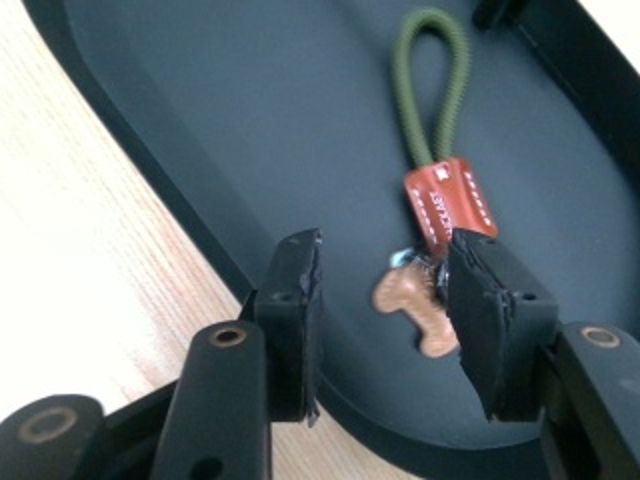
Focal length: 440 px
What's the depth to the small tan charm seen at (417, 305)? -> The small tan charm seen at (417, 305) sits about 16.4 cm away.
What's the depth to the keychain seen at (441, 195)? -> The keychain seen at (441, 195) sits about 15.7 cm away.
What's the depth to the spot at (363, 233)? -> The spot at (363, 233) sits about 17.1 cm away.
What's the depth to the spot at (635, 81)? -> The spot at (635, 81) sits about 14.2 cm away.
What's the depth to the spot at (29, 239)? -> The spot at (29, 239) sits about 17.5 cm away.
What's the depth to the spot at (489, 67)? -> The spot at (489, 67) sits about 17.3 cm away.
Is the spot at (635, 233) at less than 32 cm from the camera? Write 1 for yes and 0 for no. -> 1
